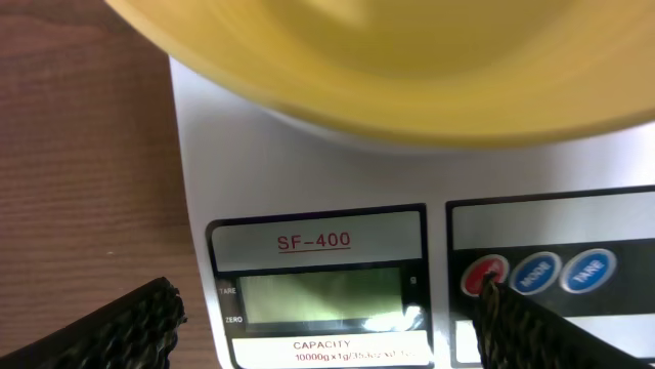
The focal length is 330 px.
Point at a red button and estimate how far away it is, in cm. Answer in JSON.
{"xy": [492, 262], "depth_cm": 9.9}
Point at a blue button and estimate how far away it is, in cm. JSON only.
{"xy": [587, 272], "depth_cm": 9.7}
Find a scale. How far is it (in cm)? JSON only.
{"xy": [351, 240], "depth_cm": 10.1}
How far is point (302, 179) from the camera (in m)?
0.099
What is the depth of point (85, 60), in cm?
12.7
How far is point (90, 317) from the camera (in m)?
0.070
